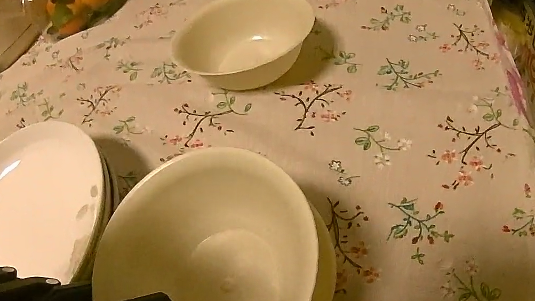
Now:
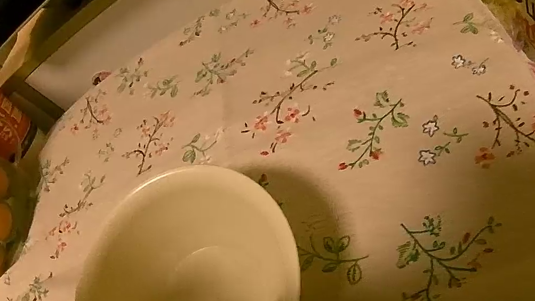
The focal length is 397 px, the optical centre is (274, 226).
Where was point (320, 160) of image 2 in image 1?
[351, 21]
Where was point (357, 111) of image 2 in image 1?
[382, 8]
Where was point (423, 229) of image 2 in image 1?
[397, 62]
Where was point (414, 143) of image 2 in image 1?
[408, 30]
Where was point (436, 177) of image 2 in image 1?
[413, 46]
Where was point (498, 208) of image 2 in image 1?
[442, 68]
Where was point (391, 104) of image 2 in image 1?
[402, 11]
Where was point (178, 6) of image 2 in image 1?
out of view
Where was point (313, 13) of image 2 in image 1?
out of view
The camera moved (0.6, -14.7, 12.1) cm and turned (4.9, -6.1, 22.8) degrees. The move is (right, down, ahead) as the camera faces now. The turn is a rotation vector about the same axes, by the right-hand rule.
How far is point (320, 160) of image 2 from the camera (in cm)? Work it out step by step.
In image 1: (351, 21)
Lens distortion: too large to triangulate
Estimated depth: about 22.0 cm
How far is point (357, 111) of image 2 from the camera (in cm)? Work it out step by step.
In image 1: (382, 8)
Lens distortion: too large to triangulate
Estimated depth: about 22.0 cm
